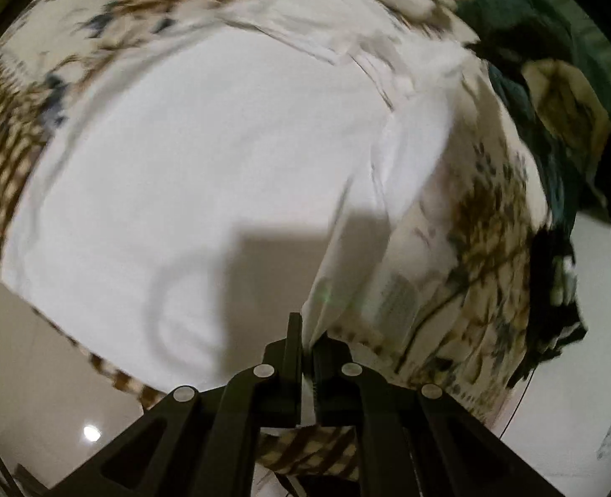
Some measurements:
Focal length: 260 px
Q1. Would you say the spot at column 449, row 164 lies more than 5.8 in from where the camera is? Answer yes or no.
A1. yes

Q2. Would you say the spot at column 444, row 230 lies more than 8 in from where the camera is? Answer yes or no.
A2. yes

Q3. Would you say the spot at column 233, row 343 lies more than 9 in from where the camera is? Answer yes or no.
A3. no

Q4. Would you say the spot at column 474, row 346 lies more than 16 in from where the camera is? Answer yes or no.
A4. no

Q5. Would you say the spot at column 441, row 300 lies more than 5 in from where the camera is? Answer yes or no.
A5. yes

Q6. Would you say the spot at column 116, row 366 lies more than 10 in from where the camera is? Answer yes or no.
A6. no

